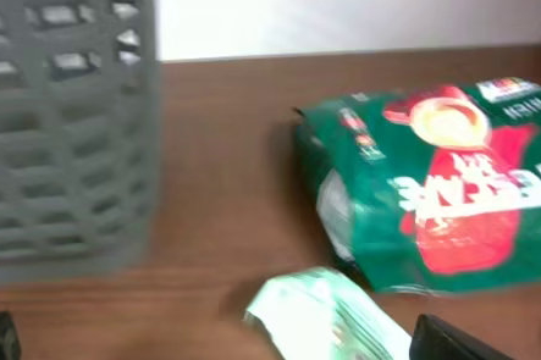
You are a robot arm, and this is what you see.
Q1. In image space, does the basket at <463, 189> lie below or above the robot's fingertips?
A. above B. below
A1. A. above

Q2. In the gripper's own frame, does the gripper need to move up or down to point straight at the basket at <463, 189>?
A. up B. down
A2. B. down

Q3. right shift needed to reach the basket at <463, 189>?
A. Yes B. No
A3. A. Yes

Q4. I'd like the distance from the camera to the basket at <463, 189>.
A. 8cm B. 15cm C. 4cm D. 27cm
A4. D. 27cm

